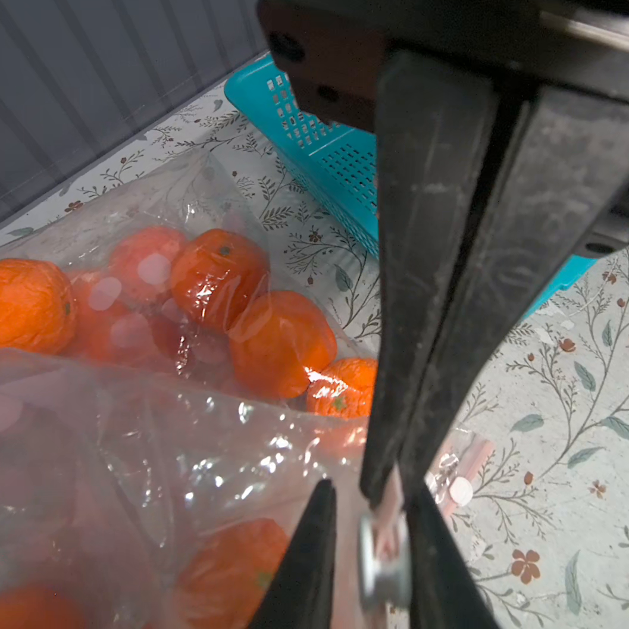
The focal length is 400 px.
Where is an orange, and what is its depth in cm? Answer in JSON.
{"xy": [16, 295], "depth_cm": 24.6}
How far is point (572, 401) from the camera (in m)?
0.305
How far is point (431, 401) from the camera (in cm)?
7.5
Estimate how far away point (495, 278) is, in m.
0.069
